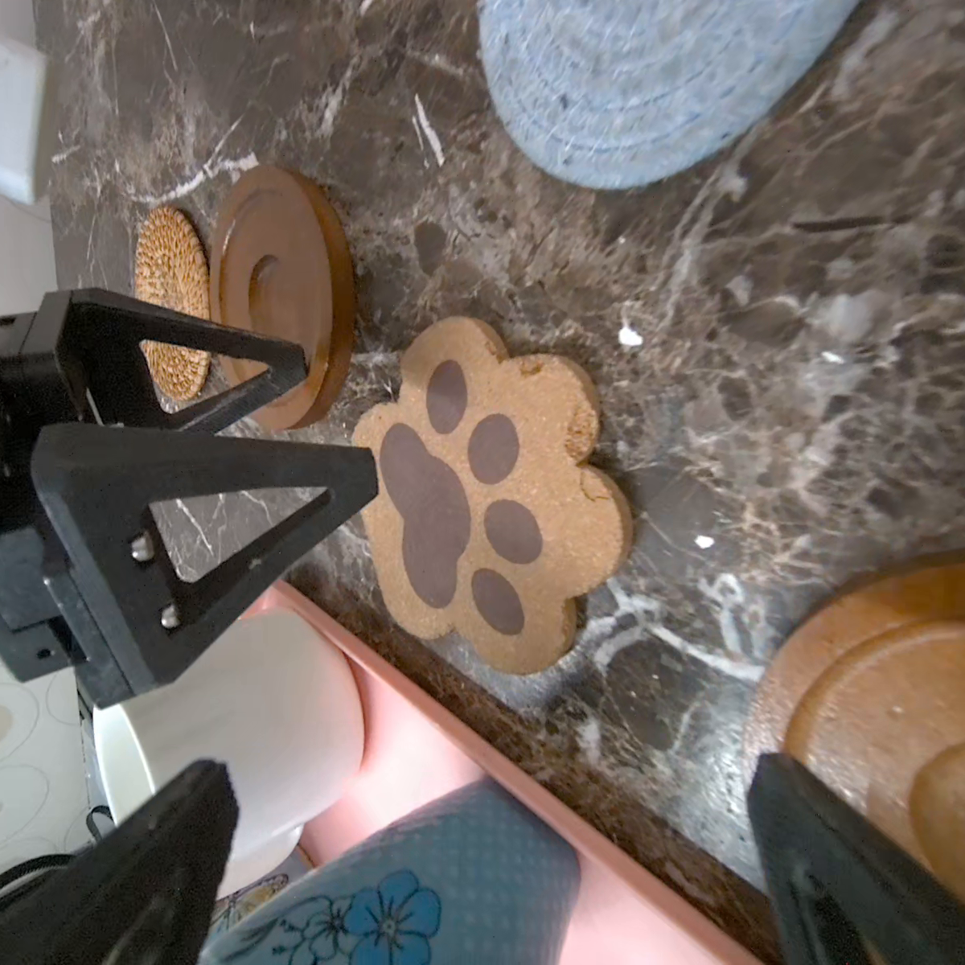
how much distance between gripper fingers and the blue-grey coaster at pixel [624, 85]
A. 15.4 cm B. 8.5 cm
Answer:
A.
The paw coaster at pixel [495, 524], left or right of the fingertips, and how much?
Answer:
Right by 0.3 cm.
What's the distance to the paw coaster at pixel [495, 524] from the camera position?
A. 29.7 cm B. 18.5 cm C. 47.8 cm D. 76.8 cm
Answer:
B.
